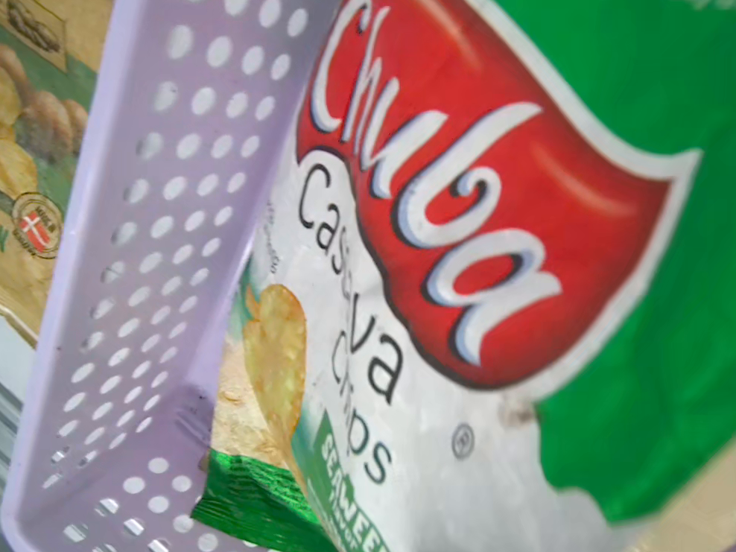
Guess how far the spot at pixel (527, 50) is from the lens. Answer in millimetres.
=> 91
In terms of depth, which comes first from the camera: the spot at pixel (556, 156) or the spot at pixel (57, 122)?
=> spot at pixel (556, 156)
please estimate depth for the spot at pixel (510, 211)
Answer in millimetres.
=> 89
